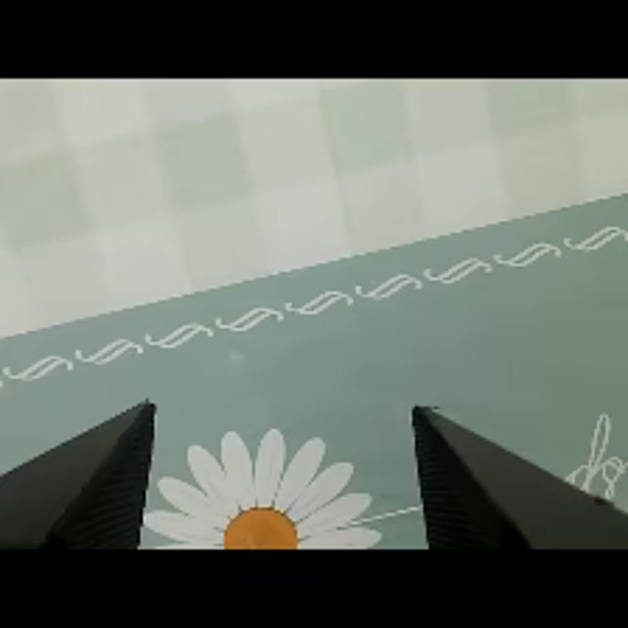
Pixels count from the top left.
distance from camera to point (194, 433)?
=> 13 inches
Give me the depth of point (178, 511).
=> 13 inches
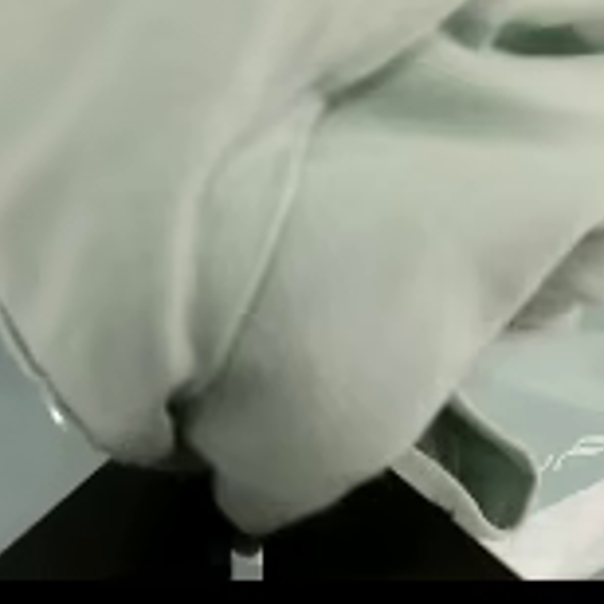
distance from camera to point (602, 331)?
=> 12 inches
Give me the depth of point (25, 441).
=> 7 inches
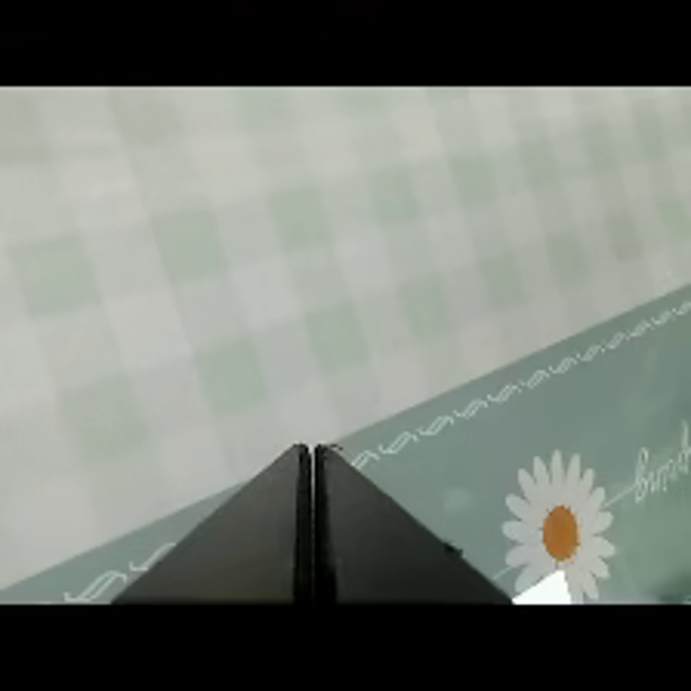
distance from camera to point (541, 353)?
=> 23 inches
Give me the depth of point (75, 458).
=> 15 inches
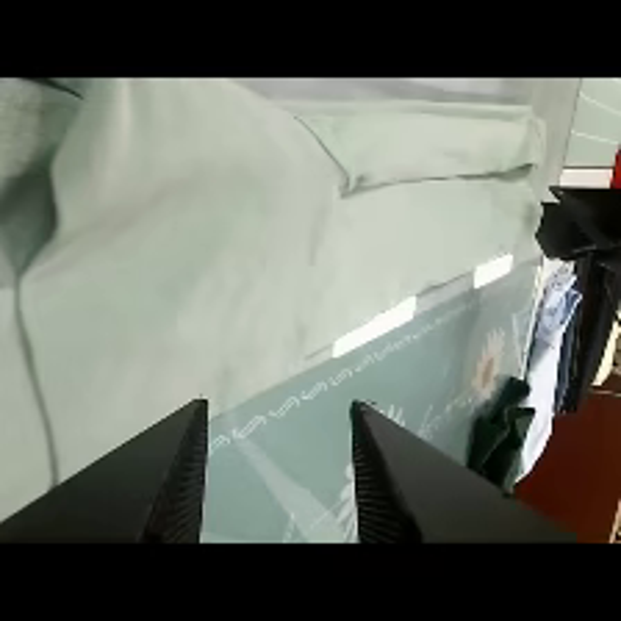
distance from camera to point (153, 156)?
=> 11 inches
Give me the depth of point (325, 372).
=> 18 inches
